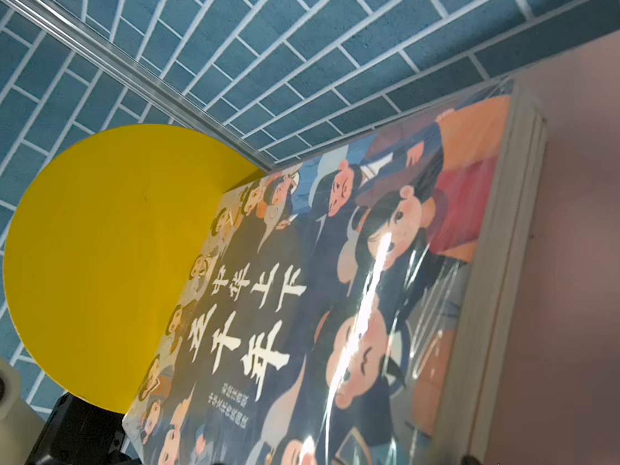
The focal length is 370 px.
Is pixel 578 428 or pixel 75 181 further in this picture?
pixel 75 181

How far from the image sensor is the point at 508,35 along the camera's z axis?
35.1 cm

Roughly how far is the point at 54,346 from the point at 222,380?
0.13 m

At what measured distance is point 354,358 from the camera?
115 mm

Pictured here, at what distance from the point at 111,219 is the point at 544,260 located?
0.852 ft

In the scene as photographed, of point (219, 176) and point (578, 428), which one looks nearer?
point (578, 428)

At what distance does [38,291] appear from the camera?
0.794 ft

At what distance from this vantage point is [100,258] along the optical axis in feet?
0.86

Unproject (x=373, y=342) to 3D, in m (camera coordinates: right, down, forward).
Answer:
(0.020, 0.032, 0.112)

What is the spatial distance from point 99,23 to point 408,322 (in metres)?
0.70

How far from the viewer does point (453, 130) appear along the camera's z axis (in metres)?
0.13

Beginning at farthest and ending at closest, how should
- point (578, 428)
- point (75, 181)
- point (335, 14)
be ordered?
point (335, 14)
point (75, 181)
point (578, 428)

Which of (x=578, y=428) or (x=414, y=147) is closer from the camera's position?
(x=578, y=428)

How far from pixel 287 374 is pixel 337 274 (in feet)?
0.13

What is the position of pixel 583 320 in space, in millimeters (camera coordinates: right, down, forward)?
(75, 23, 95)

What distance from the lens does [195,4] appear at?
1.630ft

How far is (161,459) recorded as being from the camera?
192 mm

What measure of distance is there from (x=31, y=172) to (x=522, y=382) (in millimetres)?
720

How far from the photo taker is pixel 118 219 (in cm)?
26.9

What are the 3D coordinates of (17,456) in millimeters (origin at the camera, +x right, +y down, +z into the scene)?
(-191, 139, 249)

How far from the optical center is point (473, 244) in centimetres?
9.9

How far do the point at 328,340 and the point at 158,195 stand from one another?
7.97 inches

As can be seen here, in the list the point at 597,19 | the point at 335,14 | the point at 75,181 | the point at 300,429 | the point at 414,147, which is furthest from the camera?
the point at 335,14
